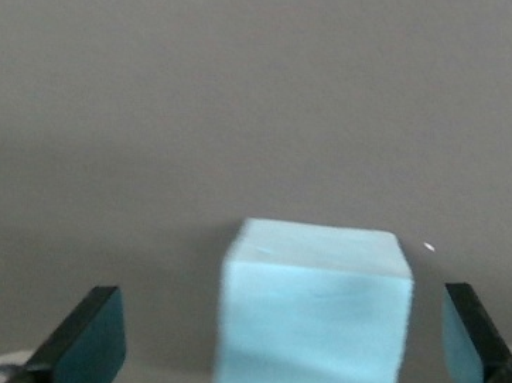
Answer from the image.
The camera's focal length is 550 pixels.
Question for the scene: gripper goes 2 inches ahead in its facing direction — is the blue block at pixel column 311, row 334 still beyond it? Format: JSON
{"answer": false}

